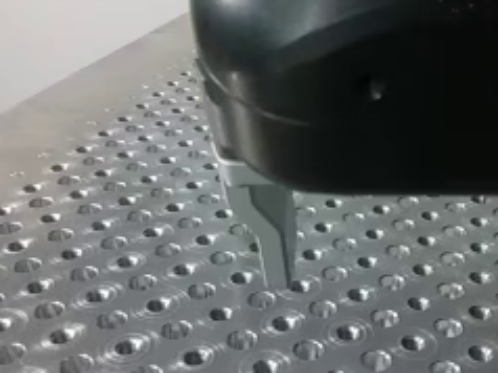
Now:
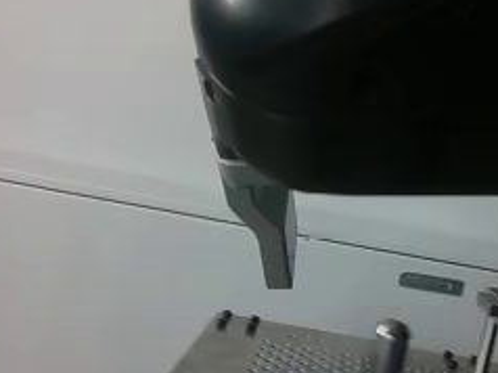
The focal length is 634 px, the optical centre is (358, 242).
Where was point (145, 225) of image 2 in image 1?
out of view
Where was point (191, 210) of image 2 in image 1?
out of view
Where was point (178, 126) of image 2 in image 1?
out of view
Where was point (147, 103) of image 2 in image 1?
out of view
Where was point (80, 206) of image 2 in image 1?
out of view
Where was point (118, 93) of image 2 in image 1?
out of view
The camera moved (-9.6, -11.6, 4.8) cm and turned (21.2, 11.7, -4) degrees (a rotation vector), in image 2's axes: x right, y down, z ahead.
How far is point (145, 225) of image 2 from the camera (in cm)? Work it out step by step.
Match in image 1: out of view, so can't triangulate
Estimated depth ≈ 112.7 cm
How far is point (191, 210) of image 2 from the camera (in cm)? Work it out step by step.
Match in image 1: out of view, so can't triangulate
Estimated depth ≈ 113.3 cm
